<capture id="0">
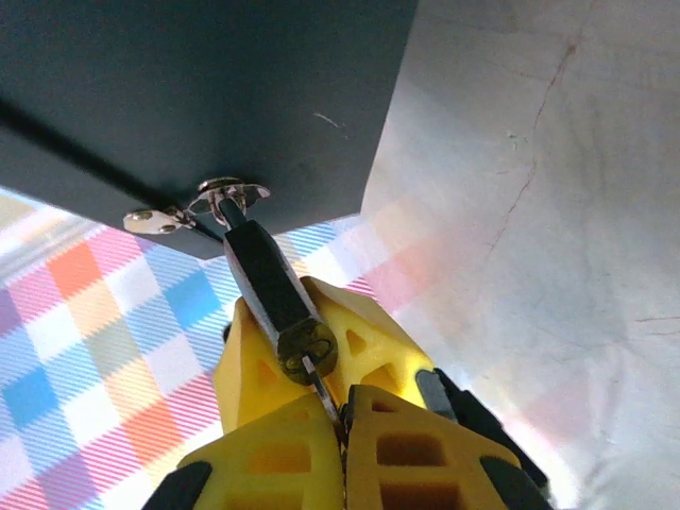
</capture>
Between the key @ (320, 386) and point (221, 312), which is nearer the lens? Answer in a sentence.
The key @ (320, 386) is nearer the lens.

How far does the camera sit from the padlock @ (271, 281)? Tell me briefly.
Close to 3.2 in.

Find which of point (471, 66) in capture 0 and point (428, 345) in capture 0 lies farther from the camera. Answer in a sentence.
Point (428, 345) in capture 0, it's more distant.

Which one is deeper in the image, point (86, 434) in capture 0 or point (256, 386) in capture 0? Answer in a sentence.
Point (86, 434) in capture 0 is further away.

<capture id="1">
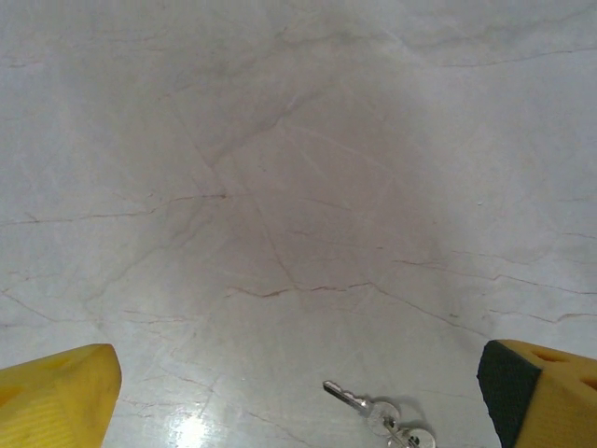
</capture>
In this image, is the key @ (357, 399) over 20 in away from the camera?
No

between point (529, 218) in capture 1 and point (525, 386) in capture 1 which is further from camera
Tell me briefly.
Point (529, 218) in capture 1, I'd say.

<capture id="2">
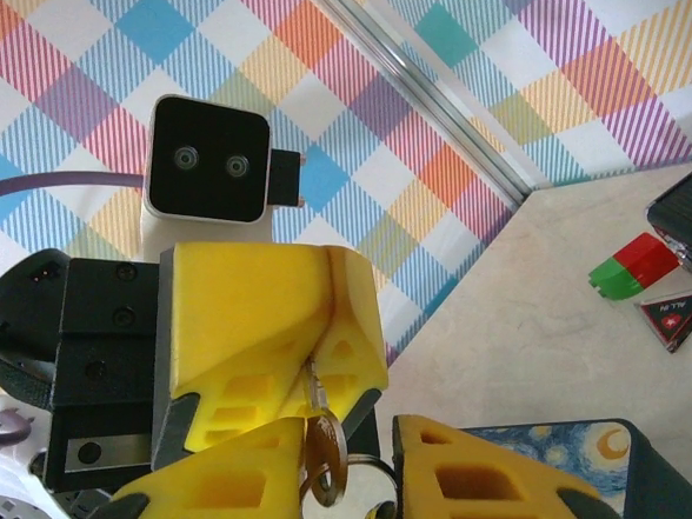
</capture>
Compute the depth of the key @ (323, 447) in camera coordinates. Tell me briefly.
3.3 in or so.

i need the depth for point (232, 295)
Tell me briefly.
3.6 in, roughly.

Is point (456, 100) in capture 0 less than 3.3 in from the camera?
No

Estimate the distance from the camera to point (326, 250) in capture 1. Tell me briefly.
Depth: 7.0 in.

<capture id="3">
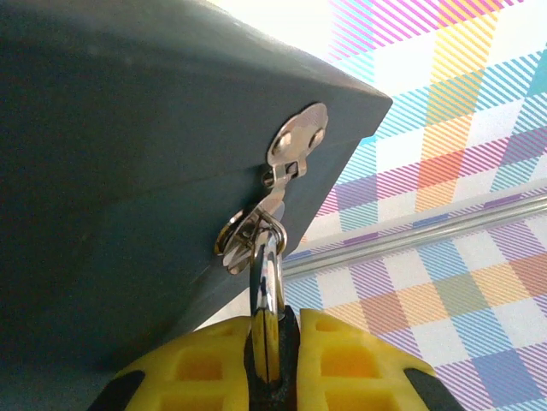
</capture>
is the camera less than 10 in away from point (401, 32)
No

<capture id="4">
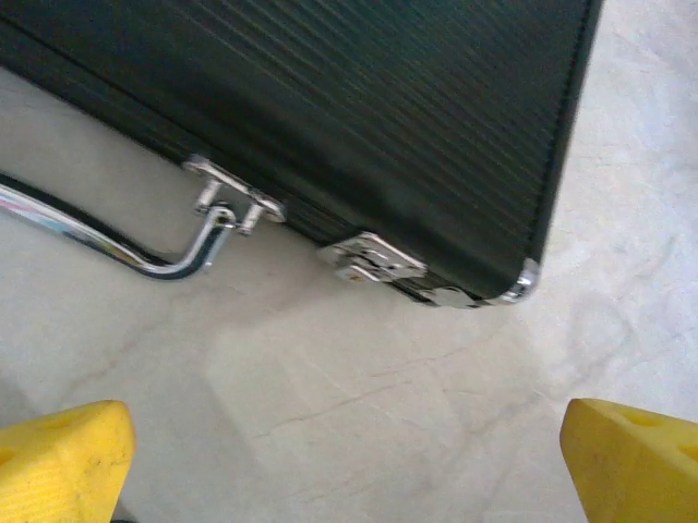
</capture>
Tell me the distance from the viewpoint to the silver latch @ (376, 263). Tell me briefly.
About 5.8 in from the camera.

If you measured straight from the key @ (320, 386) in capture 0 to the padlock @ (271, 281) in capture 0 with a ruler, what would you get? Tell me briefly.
Close to 1.0 in.

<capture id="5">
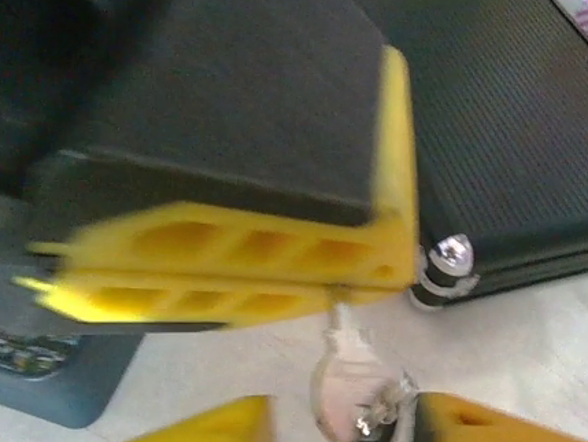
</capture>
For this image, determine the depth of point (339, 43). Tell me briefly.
Around 3.0 in.

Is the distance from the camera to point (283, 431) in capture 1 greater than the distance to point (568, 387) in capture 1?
Yes

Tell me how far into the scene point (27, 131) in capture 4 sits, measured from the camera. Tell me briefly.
Estimated at 5.4 in.

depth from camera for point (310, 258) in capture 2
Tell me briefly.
Roughly 3.5 in from the viewpoint.

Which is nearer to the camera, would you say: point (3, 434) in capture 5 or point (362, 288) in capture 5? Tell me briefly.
Point (362, 288) in capture 5.

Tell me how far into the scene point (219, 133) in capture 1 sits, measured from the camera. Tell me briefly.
Somewhere near 7.1 in.

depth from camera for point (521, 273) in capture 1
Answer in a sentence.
It's about 6.8 in away.

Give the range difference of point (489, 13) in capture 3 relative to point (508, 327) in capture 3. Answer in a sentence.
That's about -9.5 in.

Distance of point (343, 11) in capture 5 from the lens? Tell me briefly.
Close to 3.1 in.

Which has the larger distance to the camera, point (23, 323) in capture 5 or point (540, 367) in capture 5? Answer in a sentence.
Point (540, 367) in capture 5 is the more distant one.

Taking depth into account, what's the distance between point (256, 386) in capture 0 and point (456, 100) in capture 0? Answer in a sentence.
I'd say 4.2 in.

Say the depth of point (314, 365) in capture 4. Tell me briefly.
6.8 in or so.

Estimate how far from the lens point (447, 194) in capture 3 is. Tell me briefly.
Somewhere near 30.0 in.

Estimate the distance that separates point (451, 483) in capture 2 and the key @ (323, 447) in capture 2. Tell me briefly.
Close to 1.0 in.

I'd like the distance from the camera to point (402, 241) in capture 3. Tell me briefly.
Around 33.5 in.

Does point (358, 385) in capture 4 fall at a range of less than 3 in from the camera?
No

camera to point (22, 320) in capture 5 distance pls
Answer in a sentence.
The camera is 3.1 in from point (22, 320) in capture 5.

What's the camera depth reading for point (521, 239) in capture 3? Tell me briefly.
Somewhere near 31.6 in.

